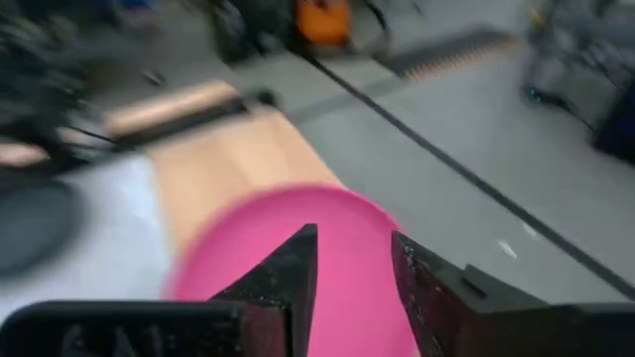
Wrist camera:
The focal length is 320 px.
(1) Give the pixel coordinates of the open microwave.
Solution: No open microwave visible.
(2) how much deeper in the frame is the spot at <50, 28> than the magenta plate near <259, 238>
Roughly is fine. Write numbers in words.
Solution: Two thousand fifty-six millimetres.
